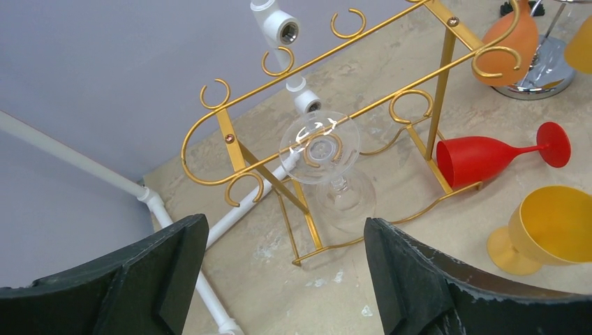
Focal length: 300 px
Report the depth value at the point at column 223, row 239.
About 61.6 cm from the camera.
Judging by depth only, is the point at column 259, row 49 nearer to the viewer than the point at column 21, row 73? Write 1 for yes and 0 for no.
0
please estimate depth for the point at column 572, row 287
Maybe 42.1 cm.
I want to know how far the point at column 46, row 93 is from the camera.
Estimated at 52.4 cm.
The point at column 259, row 49 to the point at column 21, row 73, how far?
41.3 cm or so.
Let me check the distance from the point at column 572, row 287 to the point at column 223, row 239.
approx 57.9 cm
Camera distance of the point at column 363, row 158?
The point at column 363, row 158 sits about 60.1 cm away.
Depth to the point at column 40, row 42, please.
46.7 cm, roughly.
